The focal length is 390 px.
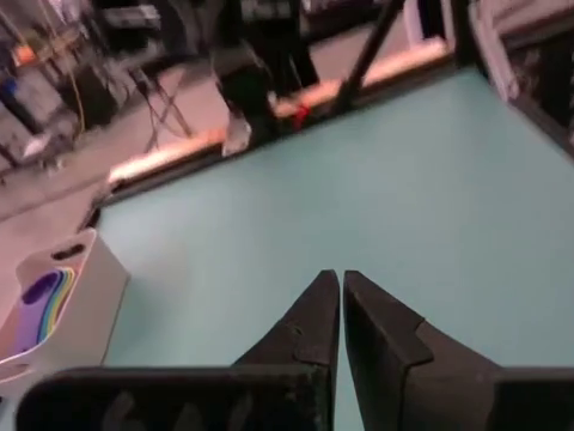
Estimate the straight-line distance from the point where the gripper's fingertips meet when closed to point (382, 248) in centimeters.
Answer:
33.6

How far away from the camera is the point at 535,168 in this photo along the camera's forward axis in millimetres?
432

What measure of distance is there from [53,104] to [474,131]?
519.8 centimetres

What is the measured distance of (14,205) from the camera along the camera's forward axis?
3806 millimetres

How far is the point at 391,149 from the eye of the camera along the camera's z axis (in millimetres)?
563

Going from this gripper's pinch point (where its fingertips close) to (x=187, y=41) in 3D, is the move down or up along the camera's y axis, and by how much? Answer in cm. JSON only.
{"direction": "up", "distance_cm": 17.1}

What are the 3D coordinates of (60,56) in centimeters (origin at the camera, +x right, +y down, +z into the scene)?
(-259.4, -181.8, 454.8)

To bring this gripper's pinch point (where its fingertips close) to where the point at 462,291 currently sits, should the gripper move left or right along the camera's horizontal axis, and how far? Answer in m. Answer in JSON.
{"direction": "right", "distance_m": 0.148}

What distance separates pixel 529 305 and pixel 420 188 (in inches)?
7.92

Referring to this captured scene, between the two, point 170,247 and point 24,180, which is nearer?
point 170,247

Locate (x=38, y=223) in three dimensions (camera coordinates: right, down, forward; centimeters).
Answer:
(-204.9, 6.5, 327.8)

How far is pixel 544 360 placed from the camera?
281mm

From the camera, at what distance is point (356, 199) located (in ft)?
1.68

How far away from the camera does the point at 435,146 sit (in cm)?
52.9

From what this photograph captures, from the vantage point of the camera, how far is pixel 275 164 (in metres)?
0.66

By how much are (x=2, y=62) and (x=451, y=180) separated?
5.21 meters

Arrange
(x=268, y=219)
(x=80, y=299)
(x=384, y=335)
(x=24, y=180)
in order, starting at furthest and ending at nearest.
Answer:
(x=24, y=180) → (x=268, y=219) → (x=80, y=299) → (x=384, y=335)

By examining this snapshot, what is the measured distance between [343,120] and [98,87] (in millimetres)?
4789

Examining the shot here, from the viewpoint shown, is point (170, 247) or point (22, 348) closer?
point (22, 348)

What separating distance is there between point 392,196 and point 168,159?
1.694 ft

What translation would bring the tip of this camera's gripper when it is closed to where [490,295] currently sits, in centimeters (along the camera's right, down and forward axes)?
(16.8, 5.1, 22.8)

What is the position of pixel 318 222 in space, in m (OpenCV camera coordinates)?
(0.042, 0.009, 0.508)

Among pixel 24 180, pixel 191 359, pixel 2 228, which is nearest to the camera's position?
pixel 191 359

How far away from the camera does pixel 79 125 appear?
15.210 feet

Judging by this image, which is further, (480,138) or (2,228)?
(2,228)

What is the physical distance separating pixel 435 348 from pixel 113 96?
17.697ft

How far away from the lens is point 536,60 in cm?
62.3
